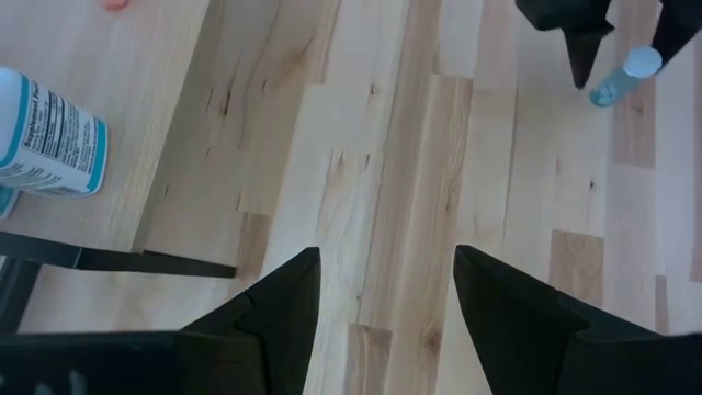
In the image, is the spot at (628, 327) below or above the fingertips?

below

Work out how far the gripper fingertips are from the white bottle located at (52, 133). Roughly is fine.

0.18 metres

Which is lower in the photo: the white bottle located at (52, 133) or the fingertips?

the fingertips

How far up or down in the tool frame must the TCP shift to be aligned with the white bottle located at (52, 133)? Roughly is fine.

up by 0.03 metres

